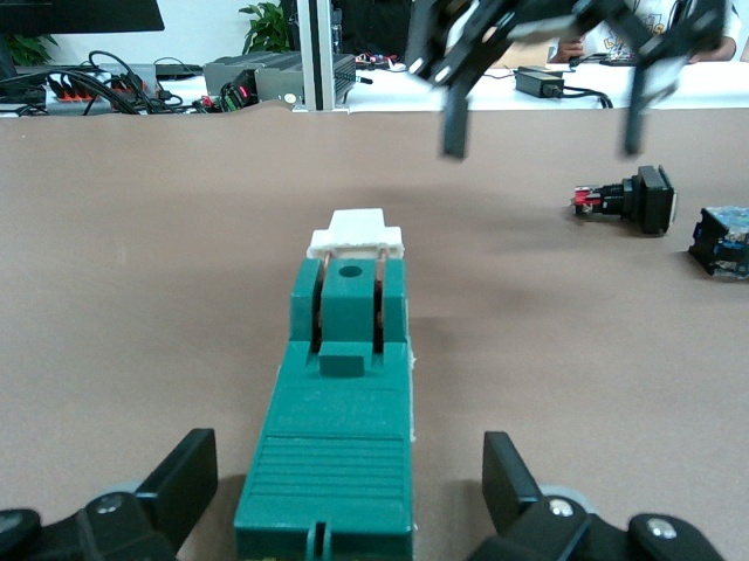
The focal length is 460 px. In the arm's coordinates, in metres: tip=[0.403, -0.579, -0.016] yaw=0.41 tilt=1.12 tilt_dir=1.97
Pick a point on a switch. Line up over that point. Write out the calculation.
Switch: at (345, 397)
Going straight down, the gripper lands at: (349, 456)
Gap right in the image ≈ 0.001 m
Gap up in the image ≈ -0.010 m, ignoring height (the point only appears above the landing spot because of the viewpoint)
Image right, in the arm's axes = (cos(yaw), sin(yaw)) = (cos(0.41), sin(0.41)) = (0.917, 0.399)
Image up, in the arm's axes = (-sin(yaw), cos(yaw)) = (-0.399, 0.917)
Move = gap right × image right + gap up × image up = 0.001 × (0.917, 0.399) + (-0.010) × (-0.399, 0.917) = (0.005, -0.009) m
Goal = tip + move = (0.403, -0.579) + (0.005, -0.009) = (0.408, -0.588) m
Length of the move = √(0.005² + (-0.009)²) = 0.010 m
Lined up already (within 0.02 m)? 0.010 < 0.02, so yes
